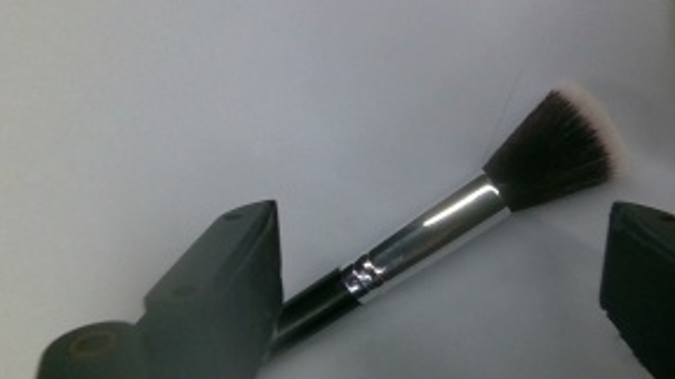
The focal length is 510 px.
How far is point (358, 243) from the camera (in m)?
0.144
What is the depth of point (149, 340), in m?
0.065
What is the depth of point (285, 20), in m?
0.155
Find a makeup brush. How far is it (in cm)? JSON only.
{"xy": [558, 158], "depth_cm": 12.2}
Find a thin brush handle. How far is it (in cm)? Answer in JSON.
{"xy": [471, 208], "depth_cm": 12.8}
